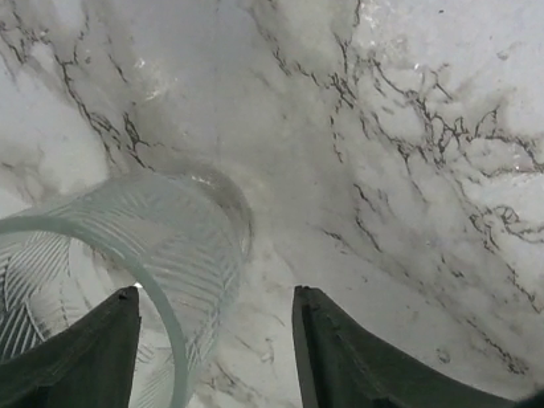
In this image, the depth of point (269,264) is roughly 8.9 inches.
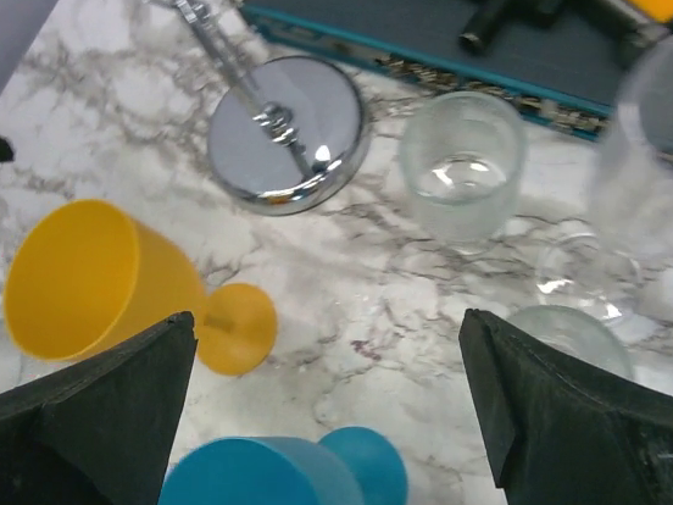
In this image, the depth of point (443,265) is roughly 13.9 inches.
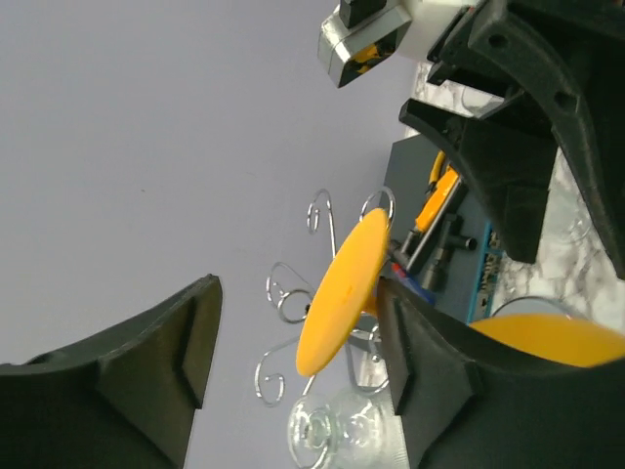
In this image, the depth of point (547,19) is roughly 5.1 inches.
